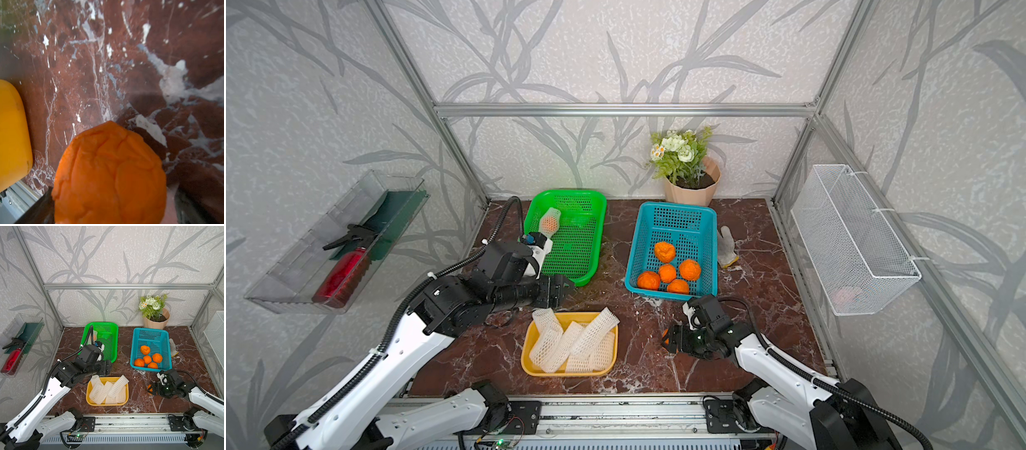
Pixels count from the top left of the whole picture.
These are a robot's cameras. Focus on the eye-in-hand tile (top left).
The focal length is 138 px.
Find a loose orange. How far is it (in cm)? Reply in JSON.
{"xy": [109, 177], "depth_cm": 7.2}
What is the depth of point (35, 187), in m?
0.237
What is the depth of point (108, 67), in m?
0.106
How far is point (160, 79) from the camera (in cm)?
8.7
